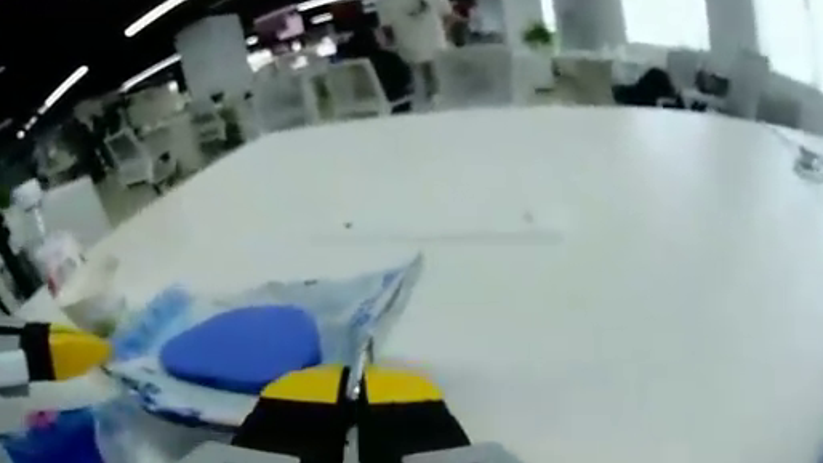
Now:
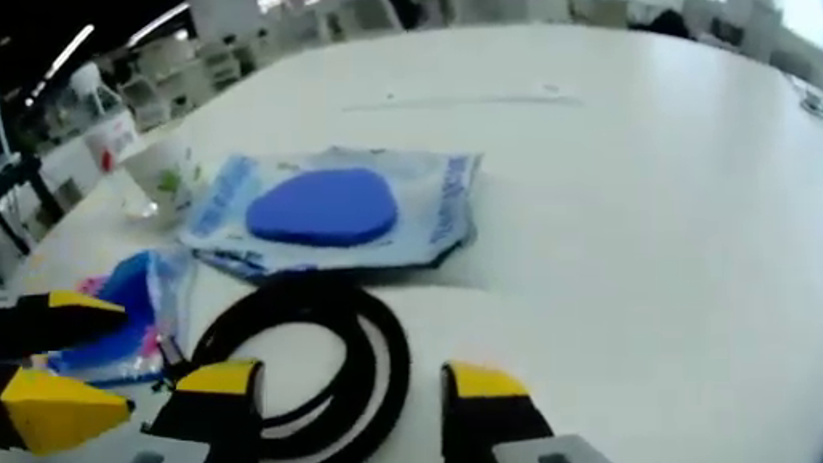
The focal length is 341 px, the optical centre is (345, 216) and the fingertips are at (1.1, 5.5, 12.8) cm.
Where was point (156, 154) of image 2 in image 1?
[92, 308]
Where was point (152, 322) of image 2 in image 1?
out of view
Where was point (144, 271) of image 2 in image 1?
[91, 427]
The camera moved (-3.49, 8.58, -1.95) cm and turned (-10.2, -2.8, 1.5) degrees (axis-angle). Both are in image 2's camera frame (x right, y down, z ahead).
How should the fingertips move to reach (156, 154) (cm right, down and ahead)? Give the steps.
Match in image 1: (92, 308)
Lens distortion: too large to triangulate
Depth by eye: about 24.4 cm
Right of the camera: about -15.4 cm
Down from the camera: about -5.0 cm
Offset = (right, down, depth) - fingertips = (-15.4, -5.0, 24.4) - (1.1, 5.5, 12.8) = (-16.5, -10.5, 11.6) cm
If I closed now, would that point be between the fingertips? no
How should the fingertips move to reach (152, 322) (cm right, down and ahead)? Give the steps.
Match in image 1: out of view, so can't triangulate
Depth by eye: about 18.5 cm
Right of the camera: about -12.3 cm
Down from the camera: about 6.8 cm
Offset = (right, down, depth) - fingertips = (-12.3, 6.8, 18.5) - (1.1, 5.5, 12.8) = (-13.4, 1.3, 5.7) cm
If I closed now, would that point be between the fingertips? no
